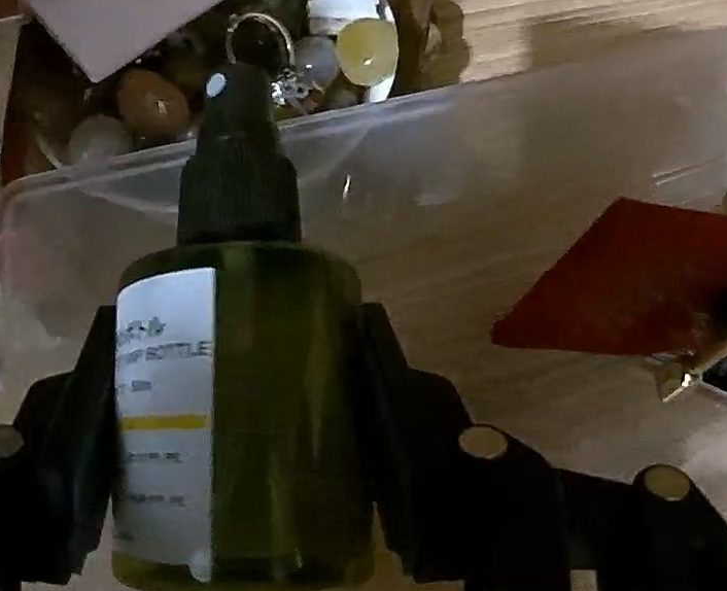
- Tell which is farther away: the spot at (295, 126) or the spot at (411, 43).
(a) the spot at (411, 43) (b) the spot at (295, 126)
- a
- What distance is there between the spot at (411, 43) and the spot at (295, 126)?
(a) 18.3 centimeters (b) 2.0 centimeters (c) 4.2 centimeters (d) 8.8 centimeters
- d
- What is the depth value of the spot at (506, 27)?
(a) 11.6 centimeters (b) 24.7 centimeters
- b
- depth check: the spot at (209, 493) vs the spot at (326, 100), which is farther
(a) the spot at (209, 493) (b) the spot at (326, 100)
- b
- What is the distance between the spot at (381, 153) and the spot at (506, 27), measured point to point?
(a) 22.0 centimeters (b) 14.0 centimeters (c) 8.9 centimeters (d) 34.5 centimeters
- b
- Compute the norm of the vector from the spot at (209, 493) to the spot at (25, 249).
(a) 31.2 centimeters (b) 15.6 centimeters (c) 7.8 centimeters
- c
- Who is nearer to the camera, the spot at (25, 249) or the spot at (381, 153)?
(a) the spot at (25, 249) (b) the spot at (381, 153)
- a
